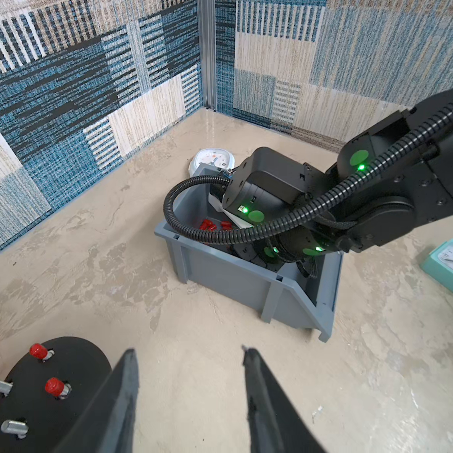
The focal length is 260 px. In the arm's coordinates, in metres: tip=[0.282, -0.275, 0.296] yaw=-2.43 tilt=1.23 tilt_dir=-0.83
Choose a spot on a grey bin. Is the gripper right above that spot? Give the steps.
Grey bin: at (295, 299)
Where the gripper would land: (218, 441)
Error right in the image ≈ 0.098 m
Error up in the image ≈ 0.109 m
Image right, in the arm's axes = (cos(yaw), sin(yaw)) = (cos(-2.43), sin(-2.43)) = (-0.757, -0.653)
Image up, in the arm's axes = (-sin(yaw), cos(yaw)) = (0.653, -0.757)
Move = error right * image right + error up * image up = 0.098 * (-0.757, -0.653) + 0.109 * (0.653, -0.757) = (-0.003, -0.147) m
New position = tip + move = (0.282, -0.275) + (-0.003, -0.147) = (0.279, -0.422) m
Distance to move = sqrt((-0.003)^2 + (-0.147)^2) = 0.147 m
Lined up (within 0.02 m)? 0.147 >= 0.02, so no
